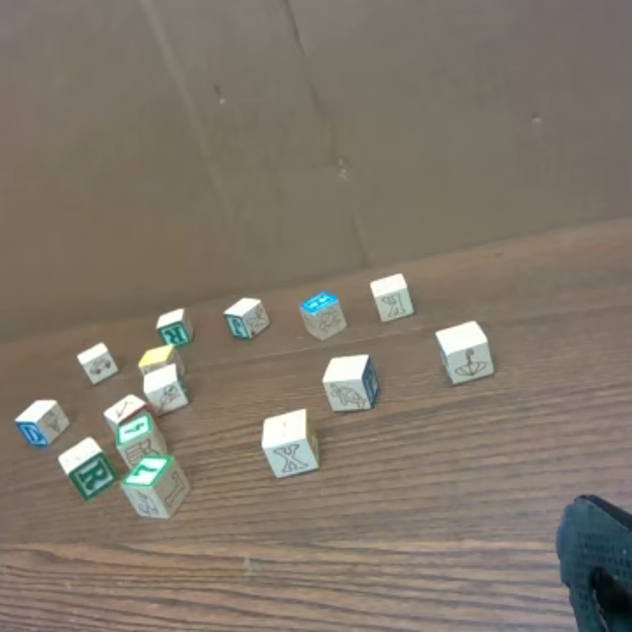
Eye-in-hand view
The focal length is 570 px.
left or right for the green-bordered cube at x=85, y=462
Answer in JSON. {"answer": "left"}
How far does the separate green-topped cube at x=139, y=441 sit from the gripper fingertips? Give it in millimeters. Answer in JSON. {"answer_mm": 360}
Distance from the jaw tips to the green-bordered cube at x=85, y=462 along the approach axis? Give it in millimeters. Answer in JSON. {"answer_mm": 268}
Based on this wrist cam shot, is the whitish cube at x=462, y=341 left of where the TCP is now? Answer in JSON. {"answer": false}
